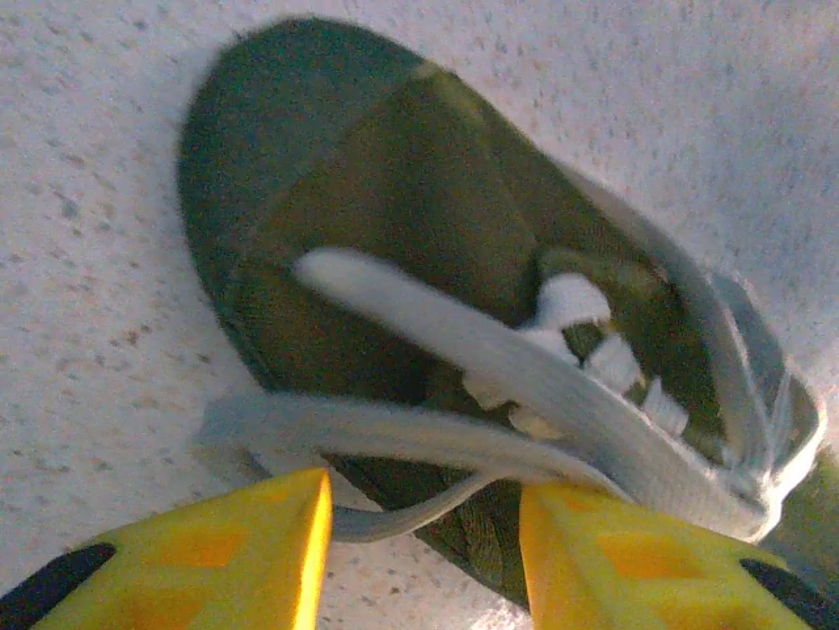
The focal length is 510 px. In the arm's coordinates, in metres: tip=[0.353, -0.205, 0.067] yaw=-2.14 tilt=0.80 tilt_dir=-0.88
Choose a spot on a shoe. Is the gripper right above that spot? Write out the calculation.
Shoe: pixel (382, 172)
Spot straight below the gripper: (400, 495)
Offset right in the image ≈ -0.008 m
Offset up in the image ≈ 0.072 m
Image right, in the arm's axes = (cos(yaw), sin(yaw)) = (cos(-2.14), sin(-2.14)) = (-0.539, -0.842)
Image up, in the arm's axes = (-sin(yaw), cos(yaw)) = (0.842, -0.539)
Move = offset right × image right + offset up × image up = -0.008 × (-0.539, -0.842) + 0.072 × (0.842, -0.539) = (0.065, -0.032) m
Goal = tip + move = (0.353, -0.205) + (0.065, -0.032) = (0.418, -0.237) m
Length of the move = √(0.065² + (-0.032)²) = 0.072 m
Lined up (within 0.02 m)? 0.072 ≥ 0.02, so no
